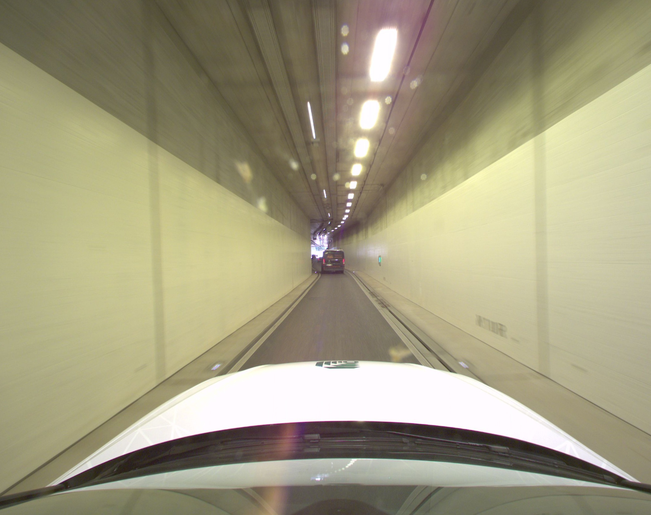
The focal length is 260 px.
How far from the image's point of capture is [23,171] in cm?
201

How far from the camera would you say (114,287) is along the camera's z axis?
109 inches

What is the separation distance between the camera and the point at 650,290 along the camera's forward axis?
6.79 feet

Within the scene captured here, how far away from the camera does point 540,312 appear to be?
3.24 m

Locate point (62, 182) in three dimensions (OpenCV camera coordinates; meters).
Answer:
(-2.21, -0.62, 2.29)

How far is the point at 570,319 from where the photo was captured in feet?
9.27

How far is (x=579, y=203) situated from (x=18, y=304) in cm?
500

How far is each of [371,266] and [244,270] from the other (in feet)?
46.8

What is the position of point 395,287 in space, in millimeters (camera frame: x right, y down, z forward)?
(3130, 1326, 11544)

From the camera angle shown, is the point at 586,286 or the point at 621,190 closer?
the point at 621,190

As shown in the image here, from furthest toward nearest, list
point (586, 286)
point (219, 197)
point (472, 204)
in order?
point (219, 197)
point (472, 204)
point (586, 286)

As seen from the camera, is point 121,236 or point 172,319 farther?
point 172,319

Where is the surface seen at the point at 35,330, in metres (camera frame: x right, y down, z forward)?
(-2.19, 0.54, 2.06)

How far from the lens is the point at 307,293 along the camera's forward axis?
38.8 feet

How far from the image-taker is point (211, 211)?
16.4 feet

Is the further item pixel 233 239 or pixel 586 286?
pixel 233 239

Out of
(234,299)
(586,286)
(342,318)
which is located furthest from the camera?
(342,318)

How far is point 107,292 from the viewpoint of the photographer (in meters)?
2.67

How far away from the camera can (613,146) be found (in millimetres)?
2339

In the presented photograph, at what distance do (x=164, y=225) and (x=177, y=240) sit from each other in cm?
32

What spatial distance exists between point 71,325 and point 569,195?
501cm

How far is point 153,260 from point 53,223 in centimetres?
120

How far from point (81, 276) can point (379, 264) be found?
14274 millimetres
